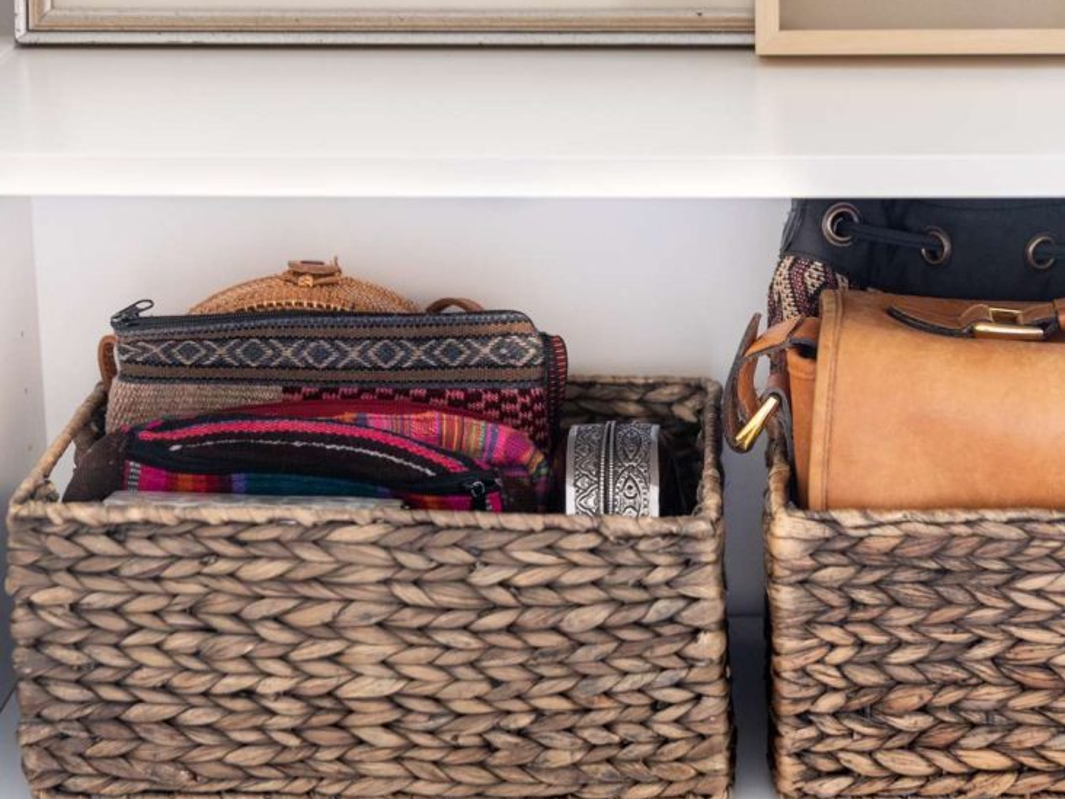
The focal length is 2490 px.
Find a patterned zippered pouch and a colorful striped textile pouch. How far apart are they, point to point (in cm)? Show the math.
Patterned zippered pouch: at (336, 364), depth: about 113.9 cm
Colorful striped textile pouch: at (323, 462), depth: about 107.1 cm
Gap in the image plane: about 4.2 cm
Depth gap = 113.9 - 107.1 = 6.8 cm
Straight-line distance = sqrt(gap in the image plane^2 + depth gap^2) = sqrt(4.2^2 + 6.8^2) = 8.0 cm
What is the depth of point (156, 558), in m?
1.04
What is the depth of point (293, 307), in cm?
116.4
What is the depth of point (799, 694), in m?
1.05
